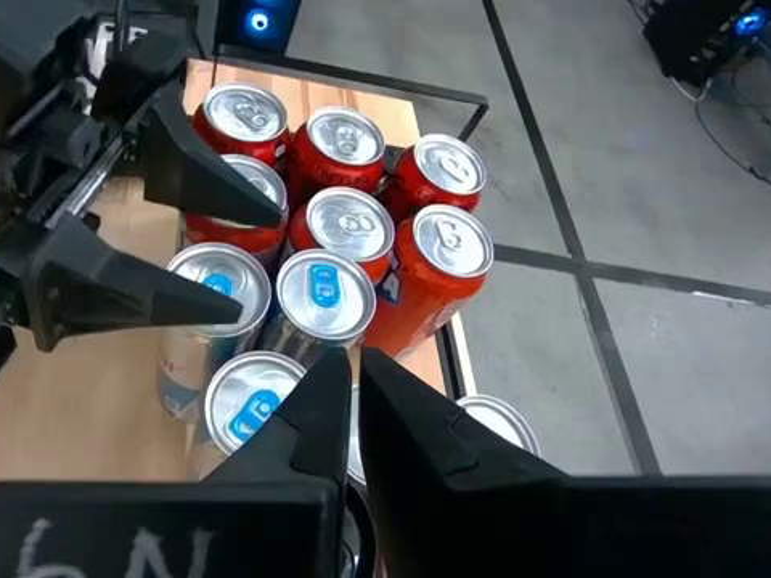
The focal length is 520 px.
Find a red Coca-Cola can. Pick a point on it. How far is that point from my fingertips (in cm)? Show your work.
Where the fingertips would meet: at (360, 378), depth ≈ 10.9 cm
Red Coca-Cola can: at (341, 223), depth ≈ 30.6 cm
Forward = object depth - fingertip depth = 30.6 - 10.9 = 19.7 cm
Right of the fingertips ≈ 0.8 cm
Down from the fingertips ≈ -5.7 cm
Total distance = sqrt(forward^2 + right^2 + down^2) = sqrt(19.7^2 + 0.8^2 + (-5.7)^2) = 20.5 cm
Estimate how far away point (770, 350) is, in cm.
187.4
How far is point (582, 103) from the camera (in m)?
2.41
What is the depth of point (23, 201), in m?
0.20
